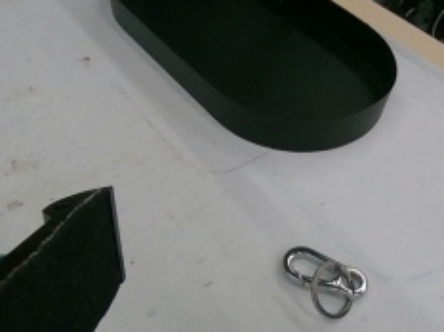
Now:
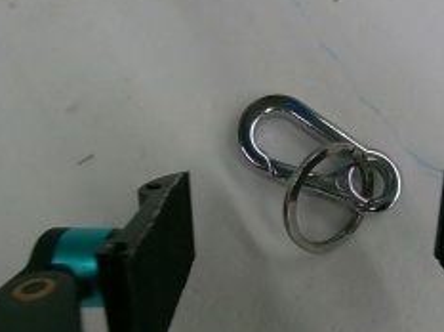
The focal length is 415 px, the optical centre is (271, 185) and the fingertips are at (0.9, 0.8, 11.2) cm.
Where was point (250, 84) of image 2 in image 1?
[285, 243]
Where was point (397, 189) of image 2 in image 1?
[364, 285]
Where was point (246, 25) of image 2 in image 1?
[280, 218]
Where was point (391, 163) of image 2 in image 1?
[359, 273]
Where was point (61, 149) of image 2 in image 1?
[195, 279]
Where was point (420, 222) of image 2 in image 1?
[381, 304]
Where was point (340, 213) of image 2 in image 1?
[340, 302]
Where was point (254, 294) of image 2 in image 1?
out of view
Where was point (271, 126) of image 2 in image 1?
[299, 262]
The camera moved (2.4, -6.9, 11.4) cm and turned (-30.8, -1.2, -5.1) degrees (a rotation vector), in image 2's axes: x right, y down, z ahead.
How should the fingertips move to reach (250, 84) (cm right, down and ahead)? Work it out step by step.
Same point in image 1: (285, 243)
Lens distortion: small
With the camera's turn undone = (285, 243) rotated by (30.8, 1.2, 5.1) degrees = (300, 12)
Parallax in y = 12 − 84 = -72 px
Pixels from centre = 12 − 185 = -173 px
Depth = (focal length × move down − pixels from centre × move ahead) / parallax = (415 × (-6.9) − (-173) × 11.4) / (-72) = (-2863.5 − (-1972.2)) / (-72) = -891.3 / (-72) = 12.4 cm
Right of the camera = (x − centre x) × depth / focal length = (250 − 271) × 12.4 / 415 = -0.6 cm
Down from the camera = (y − centre y) × depth / focal length = (84 − 185) × 12.4 / 415 = -3.0 cm
From the fingertips = (right, down, depth) − fingertips = (-0.6, -3.0, 12.4) − (0.9, 0.8, 11.2) = (-1.5, -3.8, 1.2) cm
Between the fingers? no
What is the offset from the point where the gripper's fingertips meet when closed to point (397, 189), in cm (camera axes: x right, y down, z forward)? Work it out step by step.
Same point in image 1: (364, 285)
Lens distortion: small
With the camera's turn undone = (364, 285) rotated by (30.8, 1.2, 5.1) degrees = (375, 65)
Parallax in y = 65 − 189 = -124 px
Pixels from centre = 65 − 185 = -120 px
Depth = (focal length × move down − pixels from centre × move ahead) / parallax = (415 × (-6.9) − (-120) × 11.4) / (-124) = (-2863.5 − (-1368)) / (-124) = -1495.5 / (-124) = 12.1 cm
Right of the camera = (x − centre x) × depth / focal length = (397 − 271) × 12.1 / 415 = 3.7 cm
Down from the camera = (y − centre y) × depth / focal length = (189 − 185) × 12.1 / 415 = 0.1 cm
From the fingertips = (right, down, depth) − fingertips = (3.7, 0.1, 12.1) − (0.9, 0.8, 11.2) = (2.8, -0.7, 0.9) cm
Between the fingers? maybe
